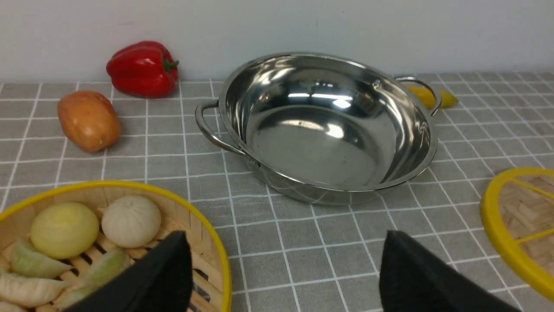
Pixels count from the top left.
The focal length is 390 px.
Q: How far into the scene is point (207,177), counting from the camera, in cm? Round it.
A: 47 centimetres.
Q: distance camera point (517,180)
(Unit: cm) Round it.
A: 53 centimetres.
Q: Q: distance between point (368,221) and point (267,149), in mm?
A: 156 millimetres.
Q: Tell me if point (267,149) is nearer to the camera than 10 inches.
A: Nope.
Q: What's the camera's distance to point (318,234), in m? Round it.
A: 0.44 metres.
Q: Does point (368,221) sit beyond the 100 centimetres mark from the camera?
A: Nope.
